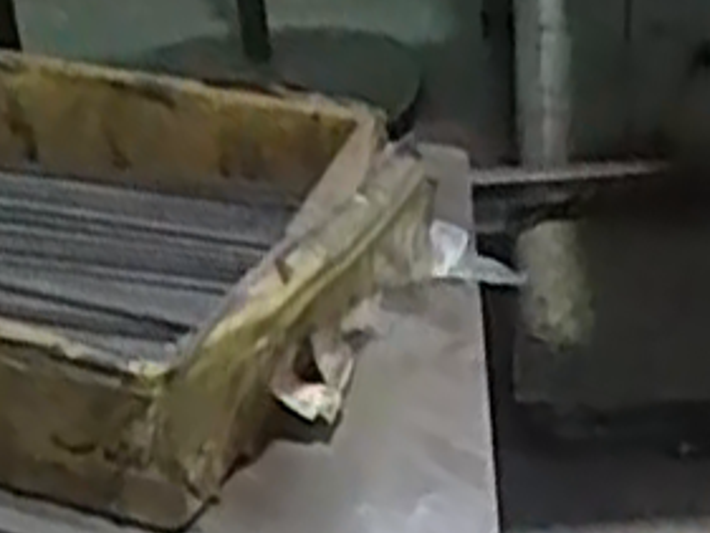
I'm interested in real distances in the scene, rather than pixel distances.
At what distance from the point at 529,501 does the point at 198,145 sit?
44.14 inches

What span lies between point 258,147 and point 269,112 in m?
0.015

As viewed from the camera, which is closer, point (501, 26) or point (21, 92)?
point (21, 92)

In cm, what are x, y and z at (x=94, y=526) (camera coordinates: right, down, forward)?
(-8.9, 8.9, 58.7)

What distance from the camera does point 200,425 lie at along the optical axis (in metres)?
0.576

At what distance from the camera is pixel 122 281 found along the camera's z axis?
0.682 meters

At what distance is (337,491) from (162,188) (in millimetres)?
176

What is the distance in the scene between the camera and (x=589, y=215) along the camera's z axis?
7.256 feet

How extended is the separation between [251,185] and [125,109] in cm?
6.7

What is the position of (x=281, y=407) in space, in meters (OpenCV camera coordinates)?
(-0.026, 0.050, 0.612)

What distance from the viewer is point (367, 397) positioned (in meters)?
0.637

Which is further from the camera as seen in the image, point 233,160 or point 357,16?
point 357,16

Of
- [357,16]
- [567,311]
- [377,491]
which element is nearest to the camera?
[377,491]

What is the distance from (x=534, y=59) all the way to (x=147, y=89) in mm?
1415

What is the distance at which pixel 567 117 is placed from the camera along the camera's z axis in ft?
6.990

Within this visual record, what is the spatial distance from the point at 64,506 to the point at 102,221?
0.155 meters

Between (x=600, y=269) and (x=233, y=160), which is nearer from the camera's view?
(x=233, y=160)

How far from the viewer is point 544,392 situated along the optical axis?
175.8 cm

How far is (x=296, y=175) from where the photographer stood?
0.688m

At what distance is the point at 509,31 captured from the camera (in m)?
2.108

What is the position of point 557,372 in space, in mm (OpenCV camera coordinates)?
(207, 108, 1753)

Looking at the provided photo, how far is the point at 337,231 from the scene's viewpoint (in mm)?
602

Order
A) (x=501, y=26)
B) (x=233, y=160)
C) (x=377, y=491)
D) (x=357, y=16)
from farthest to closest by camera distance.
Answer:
(x=357, y=16)
(x=501, y=26)
(x=233, y=160)
(x=377, y=491)
